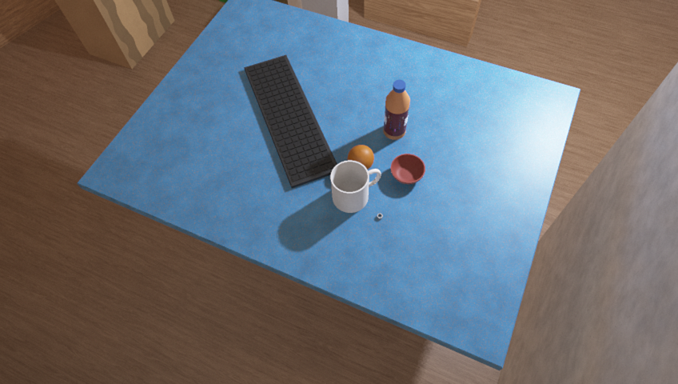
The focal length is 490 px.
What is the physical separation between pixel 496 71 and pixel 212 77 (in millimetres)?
820

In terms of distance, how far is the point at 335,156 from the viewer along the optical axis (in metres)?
1.269

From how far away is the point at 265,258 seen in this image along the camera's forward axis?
1.133 m

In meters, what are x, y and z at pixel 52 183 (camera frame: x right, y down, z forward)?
(-1.385, -0.041, 2.361)

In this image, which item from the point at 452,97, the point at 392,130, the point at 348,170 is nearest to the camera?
the point at 348,170

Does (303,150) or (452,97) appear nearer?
(303,150)

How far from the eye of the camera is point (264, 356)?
1.924 meters

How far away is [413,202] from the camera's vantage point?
3.915 ft

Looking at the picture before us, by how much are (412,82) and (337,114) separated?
0.239 m

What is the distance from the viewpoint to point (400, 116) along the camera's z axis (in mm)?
1205

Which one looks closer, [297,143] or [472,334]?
[472,334]

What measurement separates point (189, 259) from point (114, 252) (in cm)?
34.5

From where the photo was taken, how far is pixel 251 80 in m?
1.392

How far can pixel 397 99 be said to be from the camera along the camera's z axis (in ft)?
3.828

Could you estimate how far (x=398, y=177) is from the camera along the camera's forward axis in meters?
1.225

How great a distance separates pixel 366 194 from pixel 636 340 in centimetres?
60.0

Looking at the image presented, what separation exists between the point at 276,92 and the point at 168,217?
1.473 ft

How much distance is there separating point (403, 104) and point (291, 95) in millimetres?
344

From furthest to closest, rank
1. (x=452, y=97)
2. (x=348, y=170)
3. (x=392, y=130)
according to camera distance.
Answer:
(x=452, y=97)
(x=392, y=130)
(x=348, y=170)

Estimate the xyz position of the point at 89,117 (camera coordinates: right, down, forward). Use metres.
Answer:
(-1.304, -0.392, 2.560)

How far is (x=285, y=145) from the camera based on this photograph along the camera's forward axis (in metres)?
1.275

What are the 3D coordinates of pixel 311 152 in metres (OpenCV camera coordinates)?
(-0.071, -0.102, 1.257)

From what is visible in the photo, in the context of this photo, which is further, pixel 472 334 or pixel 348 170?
pixel 348 170
